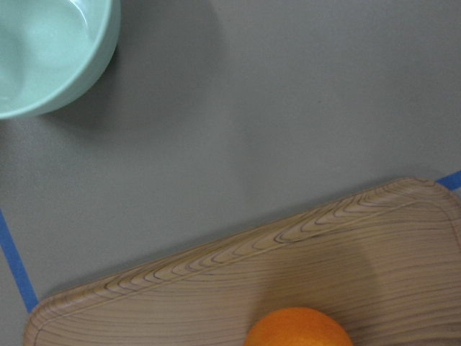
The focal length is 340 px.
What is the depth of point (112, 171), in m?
0.211
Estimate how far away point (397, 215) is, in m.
0.188
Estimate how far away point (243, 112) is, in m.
0.206
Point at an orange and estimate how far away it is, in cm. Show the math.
Location: (290, 326)
Opposite edges: (253, 326), (340, 326)
Span in the image = 340 − 253 = 87 px
True span ≈ 4.5 cm
Depth = focal length × true span ÷ span in the image = 340 × 4.5 ÷ 87 = 17.6 cm
